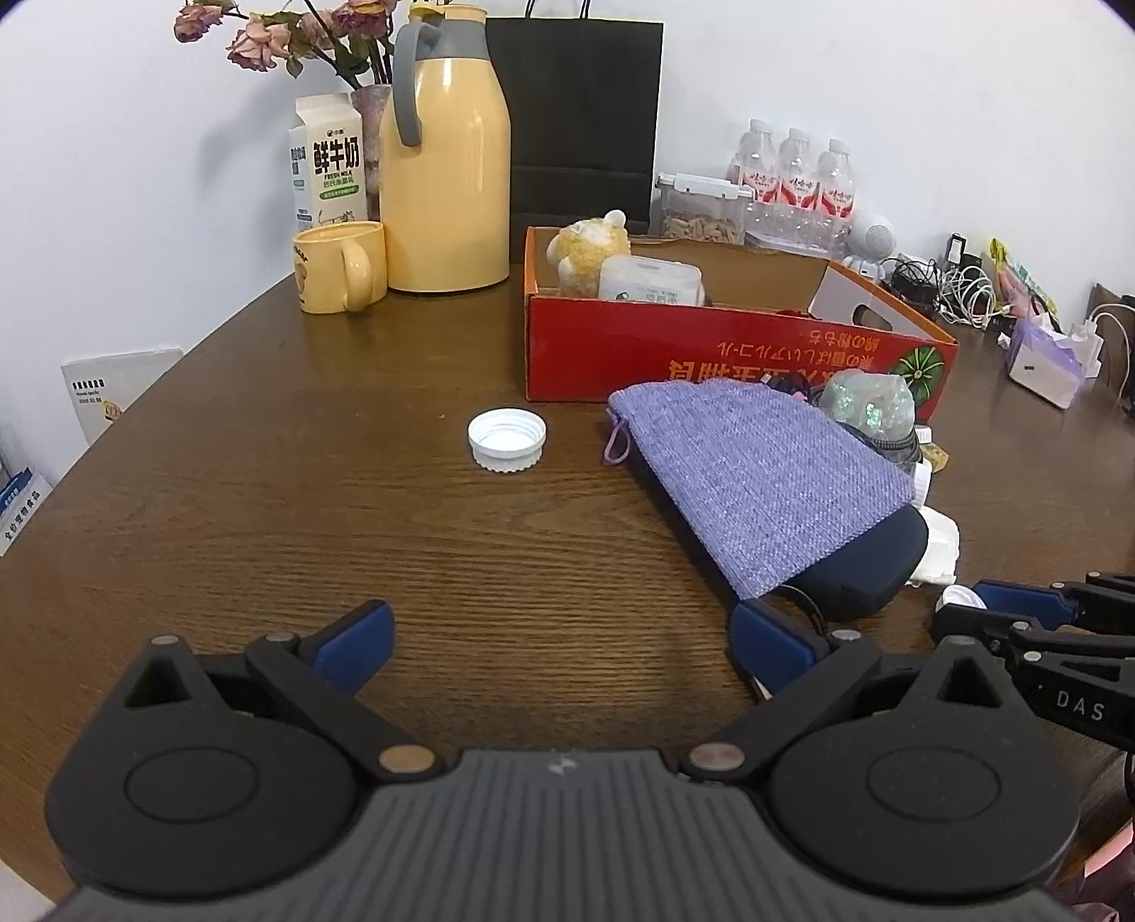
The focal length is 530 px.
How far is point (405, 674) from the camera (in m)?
0.179
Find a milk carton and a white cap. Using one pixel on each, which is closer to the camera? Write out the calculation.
Milk carton: at (325, 139), depth ≈ 46.9 cm
White cap: at (506, 440), depth ≈ 27.4 cm
Comparison: 27.4 < 46.9
Closer: white cap
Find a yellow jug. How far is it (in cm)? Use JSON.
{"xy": [443, 132], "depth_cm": 41.6}
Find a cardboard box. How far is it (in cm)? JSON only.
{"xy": [616, 344], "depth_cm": 31.2}
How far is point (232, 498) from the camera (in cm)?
24.9
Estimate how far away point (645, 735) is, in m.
0.164
